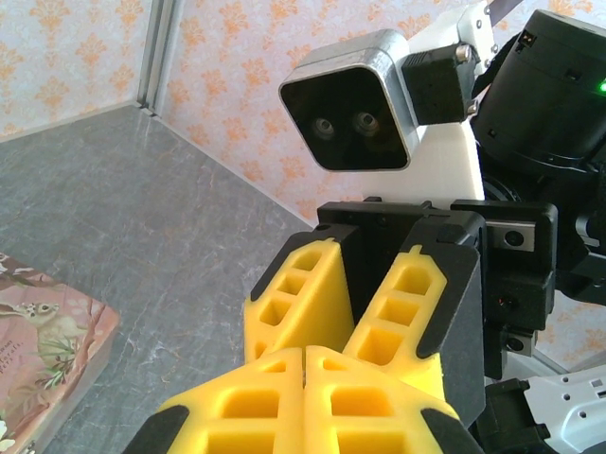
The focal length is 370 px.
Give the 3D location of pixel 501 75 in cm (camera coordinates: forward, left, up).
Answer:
(17.3, -9.5, 7.2)

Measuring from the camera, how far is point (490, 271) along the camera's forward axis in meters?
0.137

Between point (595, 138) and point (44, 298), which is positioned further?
point (44, 298)

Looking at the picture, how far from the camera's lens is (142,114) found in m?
0.709

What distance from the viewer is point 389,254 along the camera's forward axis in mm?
152

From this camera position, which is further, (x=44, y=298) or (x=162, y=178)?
(x=162, y=178)

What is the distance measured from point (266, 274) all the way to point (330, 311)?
0.028m

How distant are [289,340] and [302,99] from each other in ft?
0.268

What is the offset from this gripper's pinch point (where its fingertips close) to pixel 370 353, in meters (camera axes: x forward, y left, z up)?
(0.011, -0.019, -0.001)

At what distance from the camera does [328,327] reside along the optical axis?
13.7 centimetres

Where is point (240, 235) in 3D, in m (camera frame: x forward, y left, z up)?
(0.597, 0.092, -0.013)

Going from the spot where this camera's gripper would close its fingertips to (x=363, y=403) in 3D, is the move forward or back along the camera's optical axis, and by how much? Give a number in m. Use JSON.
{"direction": "back", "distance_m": 0.022}

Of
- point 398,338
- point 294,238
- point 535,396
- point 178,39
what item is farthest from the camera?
point 178,39

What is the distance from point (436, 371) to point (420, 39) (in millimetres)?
98

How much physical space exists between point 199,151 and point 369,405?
0.687 metres

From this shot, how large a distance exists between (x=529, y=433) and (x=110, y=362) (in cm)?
43.3

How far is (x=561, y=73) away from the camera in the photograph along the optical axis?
0.151m

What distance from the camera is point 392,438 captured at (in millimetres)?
58

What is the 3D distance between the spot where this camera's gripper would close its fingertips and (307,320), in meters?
0.033

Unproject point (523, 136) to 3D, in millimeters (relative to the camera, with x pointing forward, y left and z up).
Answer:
(168, -102, 41)

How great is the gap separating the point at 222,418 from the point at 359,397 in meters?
0.026

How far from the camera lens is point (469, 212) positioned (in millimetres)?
130

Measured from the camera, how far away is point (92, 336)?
1.040 ft

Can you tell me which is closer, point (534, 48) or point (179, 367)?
point (534, 48)

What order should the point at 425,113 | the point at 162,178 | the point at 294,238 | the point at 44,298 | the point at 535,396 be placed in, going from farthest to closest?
the point at 162,178, the point at 535,396, the point at 44,298, the point at 294,238, the point at 425,113

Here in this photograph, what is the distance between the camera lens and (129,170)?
1.940 ft

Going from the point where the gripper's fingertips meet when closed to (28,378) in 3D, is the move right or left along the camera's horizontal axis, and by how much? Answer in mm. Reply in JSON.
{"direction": "left", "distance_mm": 204}
